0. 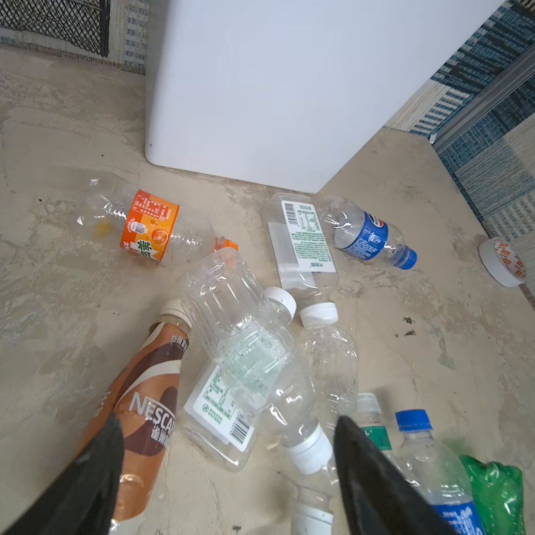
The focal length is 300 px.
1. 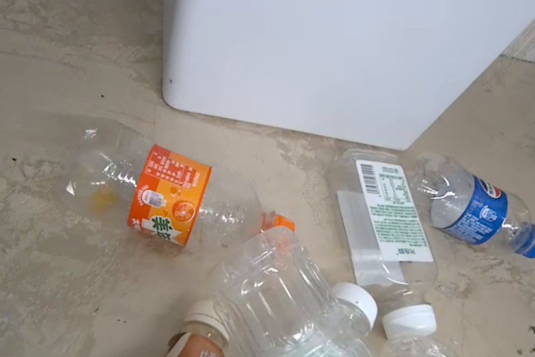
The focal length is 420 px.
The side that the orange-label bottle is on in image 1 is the left.
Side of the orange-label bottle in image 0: left.
